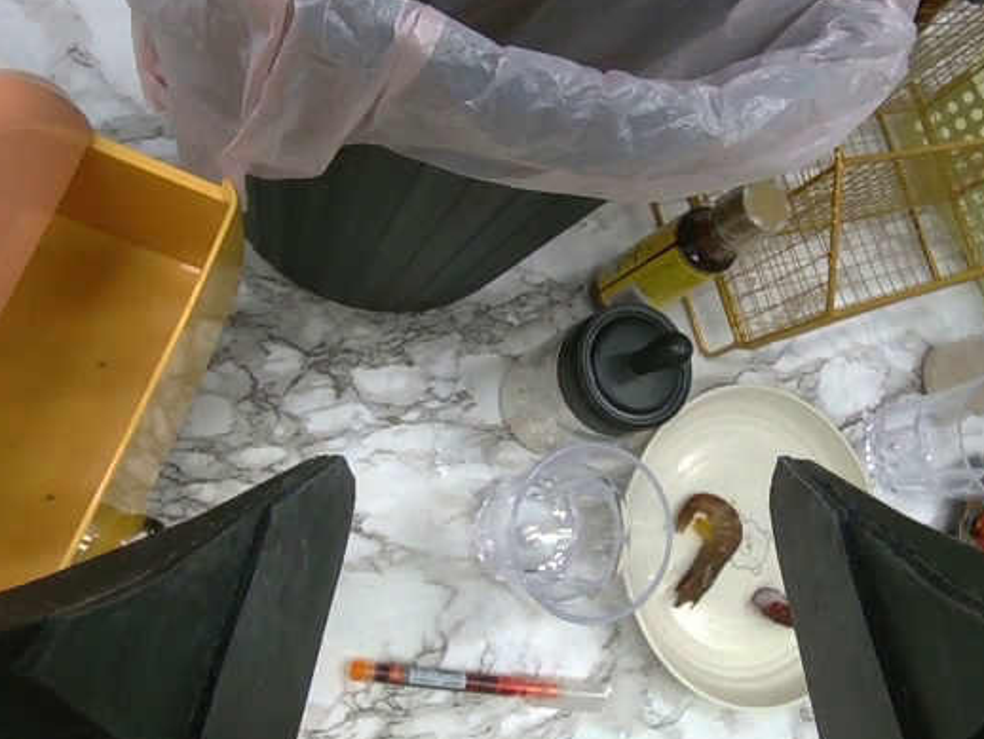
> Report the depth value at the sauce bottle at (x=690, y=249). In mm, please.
381 millimeters
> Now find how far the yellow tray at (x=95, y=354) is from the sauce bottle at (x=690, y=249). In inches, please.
10.4 inches
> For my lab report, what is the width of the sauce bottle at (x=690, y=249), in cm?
3.5 centimeters
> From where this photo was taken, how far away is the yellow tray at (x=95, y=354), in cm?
26.6 centimeters
